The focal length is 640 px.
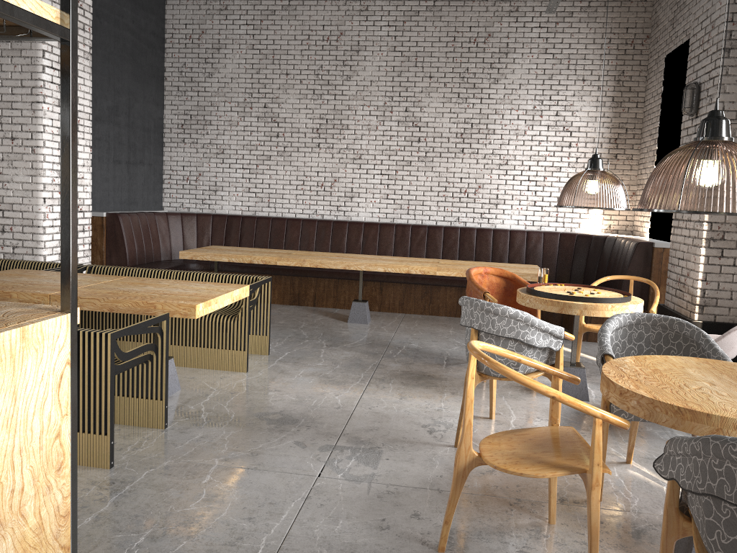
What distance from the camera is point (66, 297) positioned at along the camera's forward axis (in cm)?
216

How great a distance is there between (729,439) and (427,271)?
17.3 ft

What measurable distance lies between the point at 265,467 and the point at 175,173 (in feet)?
23.1

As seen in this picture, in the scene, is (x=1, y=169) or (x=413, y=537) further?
(x=1, y=169)

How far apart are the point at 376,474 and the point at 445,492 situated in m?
0.39

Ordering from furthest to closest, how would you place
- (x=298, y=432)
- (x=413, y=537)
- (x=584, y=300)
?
(x=584, y=300), (x=298, y=432), (x=413, y=537)

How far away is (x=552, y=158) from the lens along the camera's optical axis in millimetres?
8771

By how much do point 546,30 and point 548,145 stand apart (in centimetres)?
154

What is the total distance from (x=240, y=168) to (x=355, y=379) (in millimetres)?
5197

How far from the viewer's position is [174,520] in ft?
9.35

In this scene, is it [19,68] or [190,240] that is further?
[190,240]

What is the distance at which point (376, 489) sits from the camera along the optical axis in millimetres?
3246

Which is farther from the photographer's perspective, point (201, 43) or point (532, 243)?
point (201, 43)

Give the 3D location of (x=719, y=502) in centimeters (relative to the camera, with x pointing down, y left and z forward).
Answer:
(67, -98, 178)

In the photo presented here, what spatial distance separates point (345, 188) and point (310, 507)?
21.7 ft

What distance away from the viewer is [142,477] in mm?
3259

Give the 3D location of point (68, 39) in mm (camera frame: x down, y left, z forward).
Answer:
(-720, 967, 2058)

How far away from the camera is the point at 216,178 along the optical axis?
9512mm

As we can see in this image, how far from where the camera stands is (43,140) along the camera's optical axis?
6.05 m

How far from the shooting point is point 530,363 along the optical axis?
2.89m

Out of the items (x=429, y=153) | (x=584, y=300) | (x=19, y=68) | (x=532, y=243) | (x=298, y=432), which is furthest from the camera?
(x=429, y=153)

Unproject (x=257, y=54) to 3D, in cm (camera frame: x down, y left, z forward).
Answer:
(-303, 161, 925)

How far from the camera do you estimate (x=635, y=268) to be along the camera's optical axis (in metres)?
6.91
